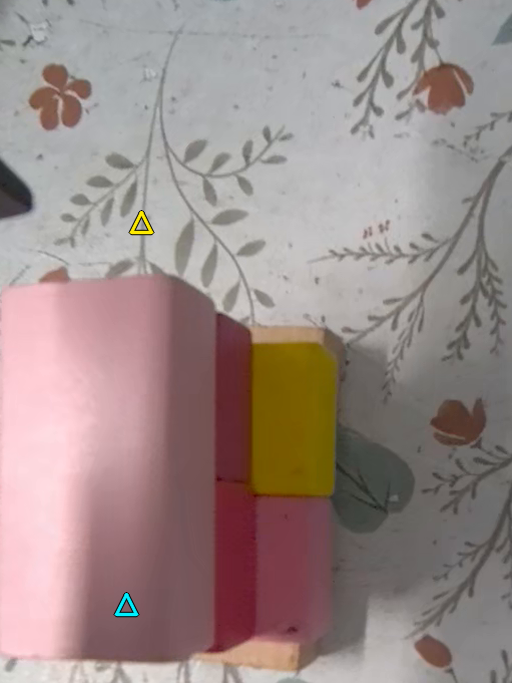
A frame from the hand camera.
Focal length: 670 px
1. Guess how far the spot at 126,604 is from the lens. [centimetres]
The camera is separated from the spot at 126,604 by 10 centimetres.
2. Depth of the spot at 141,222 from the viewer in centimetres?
The camera is separated from the spot at 141,222 by 19 centimetres.
